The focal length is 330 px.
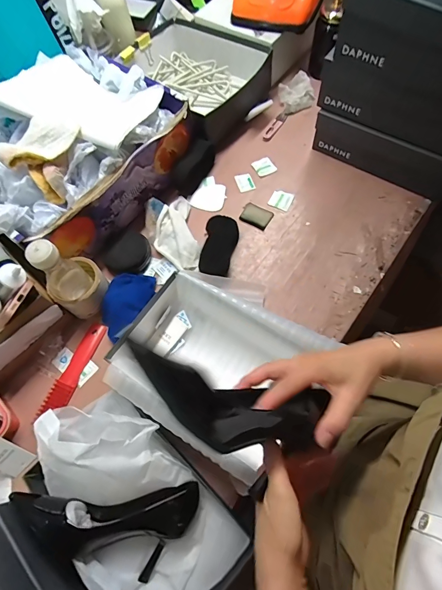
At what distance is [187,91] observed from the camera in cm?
80.1

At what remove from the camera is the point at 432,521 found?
0.248 m

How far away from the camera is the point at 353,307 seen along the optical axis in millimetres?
596

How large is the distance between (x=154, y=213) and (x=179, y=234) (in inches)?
2.73

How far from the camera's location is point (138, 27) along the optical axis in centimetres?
90.1

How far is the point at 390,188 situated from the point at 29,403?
2.614 feet

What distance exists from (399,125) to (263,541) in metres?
0.668

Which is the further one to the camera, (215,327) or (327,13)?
(327,13)

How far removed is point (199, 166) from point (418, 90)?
0.413 metres

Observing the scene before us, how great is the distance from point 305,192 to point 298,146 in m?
0.123

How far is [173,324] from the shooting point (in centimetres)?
58.5

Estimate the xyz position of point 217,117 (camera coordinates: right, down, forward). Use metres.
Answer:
(-0.007, -0.376, 0.709)

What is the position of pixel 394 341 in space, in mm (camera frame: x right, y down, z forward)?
(194, 52, 375)

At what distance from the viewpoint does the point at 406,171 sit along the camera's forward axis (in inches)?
26.71

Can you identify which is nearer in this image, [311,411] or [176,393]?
[176,393]

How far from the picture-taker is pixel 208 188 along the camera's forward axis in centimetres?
71.9

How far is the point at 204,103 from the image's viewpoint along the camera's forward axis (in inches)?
32.15

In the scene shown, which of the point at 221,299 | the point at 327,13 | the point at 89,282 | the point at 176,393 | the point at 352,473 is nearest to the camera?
the point at 176,393

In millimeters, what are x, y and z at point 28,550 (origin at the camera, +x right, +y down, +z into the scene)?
(-239, 318, 416)

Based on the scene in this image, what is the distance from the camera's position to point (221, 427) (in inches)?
12.12

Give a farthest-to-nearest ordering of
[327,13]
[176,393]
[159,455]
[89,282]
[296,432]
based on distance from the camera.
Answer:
[327,13], [89,282], [159,455], [296,432], [176,393]

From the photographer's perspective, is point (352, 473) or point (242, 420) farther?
point (352, 473)

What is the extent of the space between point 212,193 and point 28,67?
1.328 feet
